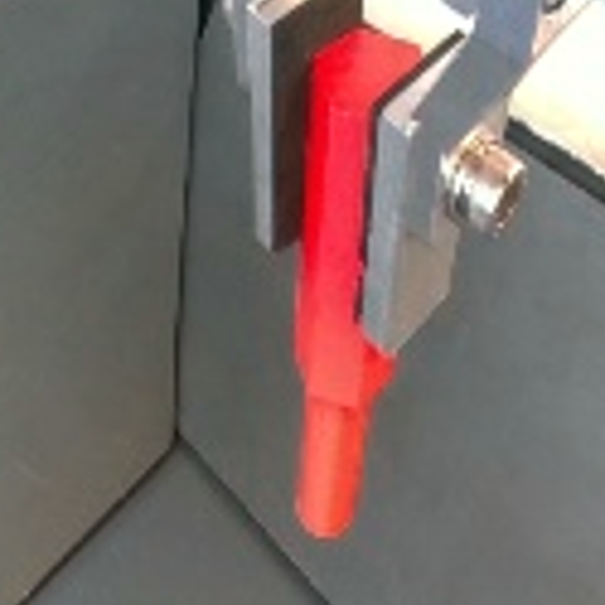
In the comparison between the surface at <123, 317> and the surface at <563, 529>, the closer to the camera is the surface at <563, 529>.
The depth of the surface at <350, 157> is 132 millimeters.
Looking through the camera, the surface at <210, 196> is about 452 millimeters away.
